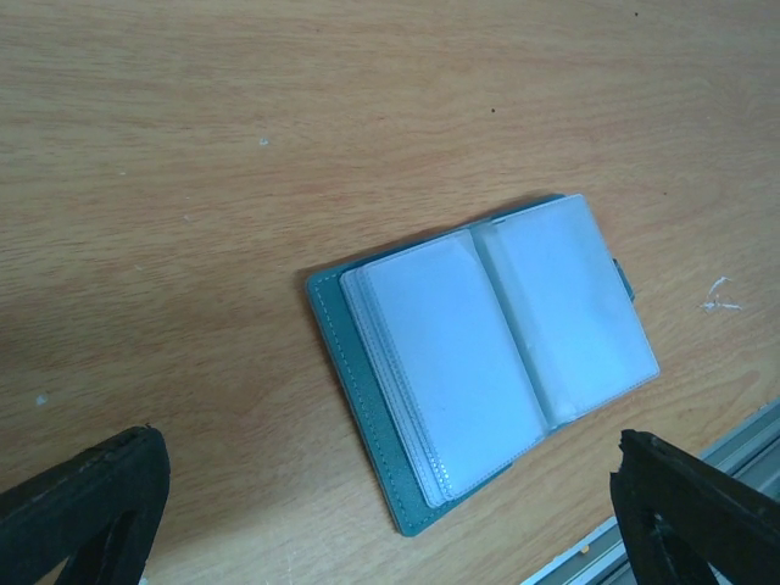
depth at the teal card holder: 0.17 metres.
